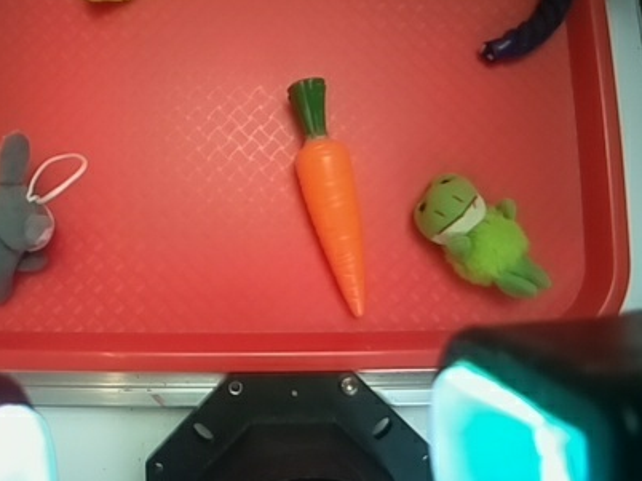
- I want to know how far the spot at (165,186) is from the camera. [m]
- 0.286 m
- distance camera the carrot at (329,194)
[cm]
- 28.4 cm
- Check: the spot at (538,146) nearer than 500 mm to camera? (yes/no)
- yes
